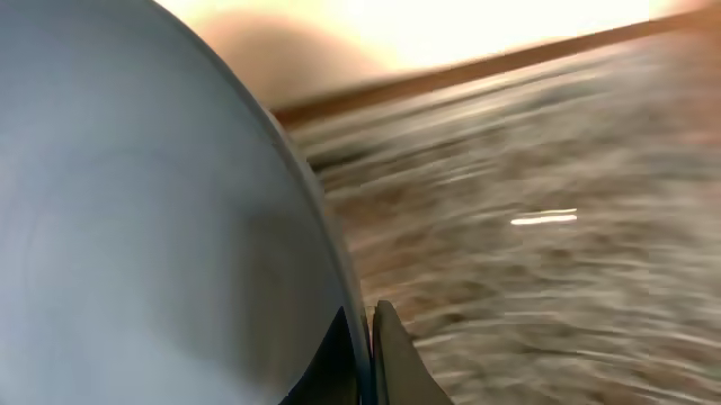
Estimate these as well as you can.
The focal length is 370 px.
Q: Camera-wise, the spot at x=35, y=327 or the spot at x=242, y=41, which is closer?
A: The spot at x=35, y=327
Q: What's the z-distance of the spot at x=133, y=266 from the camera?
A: Approx. 13.1 cm
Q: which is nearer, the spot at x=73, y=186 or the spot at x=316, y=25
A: The spot at x=73, y=186
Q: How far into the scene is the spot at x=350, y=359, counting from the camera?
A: Approx. 6.9 cm
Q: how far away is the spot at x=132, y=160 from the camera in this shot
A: Approx. 12.9 cm
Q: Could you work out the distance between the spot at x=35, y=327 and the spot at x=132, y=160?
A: Approx. 7.1 cm
